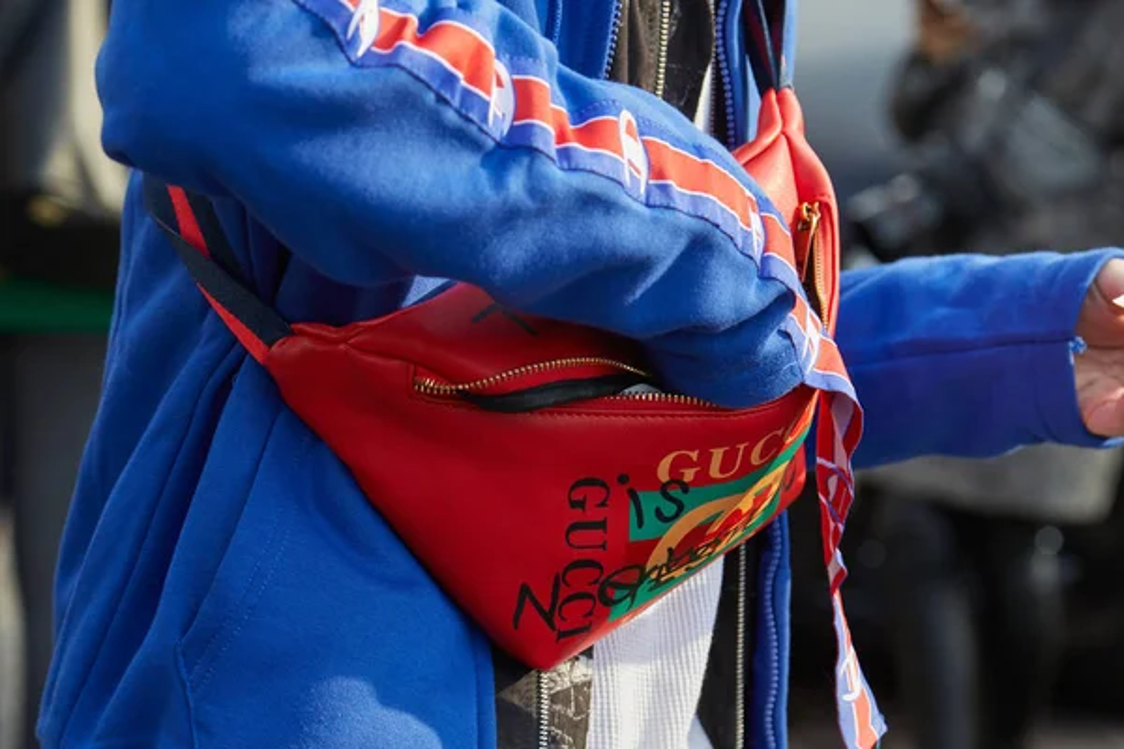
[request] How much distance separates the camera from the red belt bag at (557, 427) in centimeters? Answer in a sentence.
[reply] It's about 145 centimeters away.
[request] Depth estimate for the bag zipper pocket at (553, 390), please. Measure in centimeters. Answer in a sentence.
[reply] I'd estimate 144 centimeters.
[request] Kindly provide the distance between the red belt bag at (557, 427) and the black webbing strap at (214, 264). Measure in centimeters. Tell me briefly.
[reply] approx 23 centimeters
